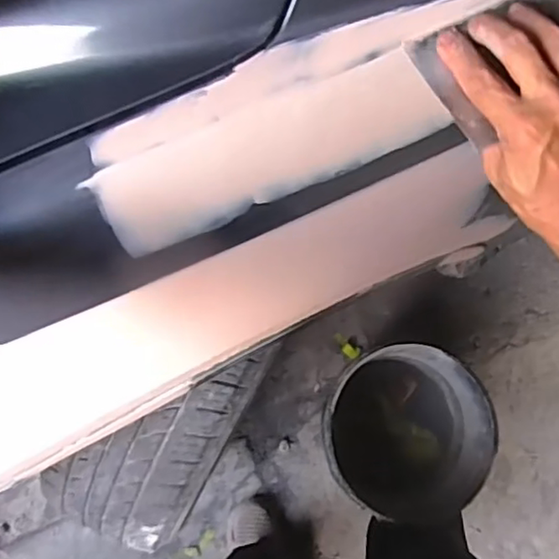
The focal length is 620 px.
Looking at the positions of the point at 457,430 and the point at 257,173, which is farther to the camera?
the point at 457,430

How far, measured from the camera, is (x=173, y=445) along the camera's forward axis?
0.723 meters

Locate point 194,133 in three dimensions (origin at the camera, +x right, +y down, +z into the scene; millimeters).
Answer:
(-52, -93, 412)

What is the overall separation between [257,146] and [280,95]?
0.121ft

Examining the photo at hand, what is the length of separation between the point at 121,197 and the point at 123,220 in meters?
0.019

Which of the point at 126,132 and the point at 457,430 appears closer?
the point at 126,132

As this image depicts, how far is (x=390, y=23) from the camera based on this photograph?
41.4 cm

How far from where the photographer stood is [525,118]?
0.372 metres

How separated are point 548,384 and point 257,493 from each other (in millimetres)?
695

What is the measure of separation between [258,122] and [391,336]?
1048 mm

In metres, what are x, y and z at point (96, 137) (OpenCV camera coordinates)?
(-0.114, -0.089, 0.411)

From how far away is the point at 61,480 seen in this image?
0.799m

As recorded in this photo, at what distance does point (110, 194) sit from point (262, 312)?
0.187 m

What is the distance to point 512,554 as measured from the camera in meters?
1.256

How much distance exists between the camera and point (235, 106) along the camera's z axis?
41.5cm

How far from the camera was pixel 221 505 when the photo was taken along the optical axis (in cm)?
131.2

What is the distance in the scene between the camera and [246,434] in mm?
1349

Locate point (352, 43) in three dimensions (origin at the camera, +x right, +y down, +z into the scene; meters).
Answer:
(0.050, -0.153, 0.416)

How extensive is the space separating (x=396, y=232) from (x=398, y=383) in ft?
2.139

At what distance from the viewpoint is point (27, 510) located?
133.7 centimetres
